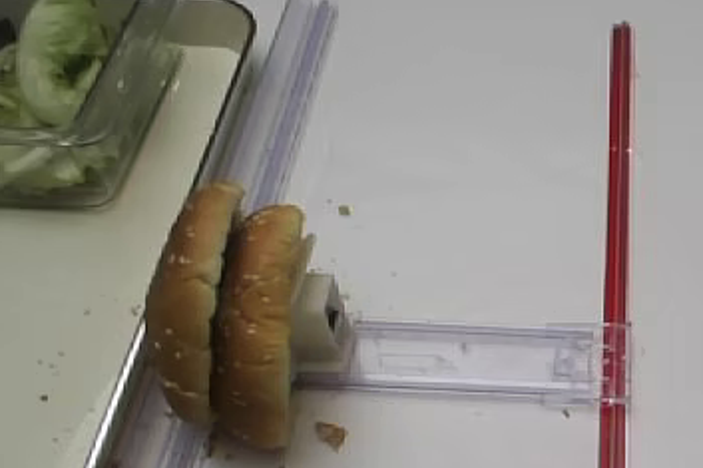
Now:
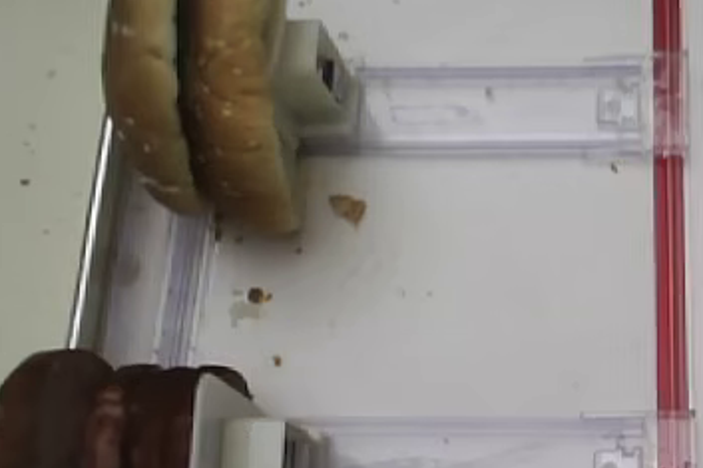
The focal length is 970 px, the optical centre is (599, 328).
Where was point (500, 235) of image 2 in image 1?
[464, 463]
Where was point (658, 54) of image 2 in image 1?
[607, 324]
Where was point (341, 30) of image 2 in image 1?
[345, 292]
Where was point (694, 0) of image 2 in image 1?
[639, 287]
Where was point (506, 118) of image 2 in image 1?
[477, 367]
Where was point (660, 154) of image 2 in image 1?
[605, 402]
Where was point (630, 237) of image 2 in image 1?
out of view
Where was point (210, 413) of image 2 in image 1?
out of view
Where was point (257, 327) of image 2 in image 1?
out of view
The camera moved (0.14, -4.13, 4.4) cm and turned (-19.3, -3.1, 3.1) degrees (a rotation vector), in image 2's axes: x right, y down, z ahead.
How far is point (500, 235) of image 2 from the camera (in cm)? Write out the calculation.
In image 1: (464, 463)
Lens distortion: small
With the camera's turn undone = (464, 463) rotated by (19.3, 3.1, -3.1) degrees = (515, 139)
Disparity in y = 139 − 235 = -96 px
Pixels from centre = 139 − 328 = -189 px
Depth = (focal length × move down − pixels from centre × move ahead) ÷ disparity = (970 × (-4.13) − (-189) × 4.4) ÷ (-96) = (-4006.1 − (-831.6)) ÷ (-96) = -3174.5 ÷ (-96) = 33.1 cm
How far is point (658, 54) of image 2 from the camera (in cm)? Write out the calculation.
In image 1: (607, 324)
Lens distortion: small
With the camera's turn undone = (607, 324) rotated by (19.3, 3.1, -3.1) degrees = (653, -18)
Disparity in y = -18 − 54 = -72 px
Pixels from centre = -18 − 328 = -346 px
Depth = (focal length × move down − pixels from centre × move ahead) ÷ disparity = (970 × (-4.13) − (-346) × 4.4) ÷ (-72) = (-4006.1 − (-1522.4)) ÷ (-72) = -2483.7 ÷ (-72) = 34.5 cm
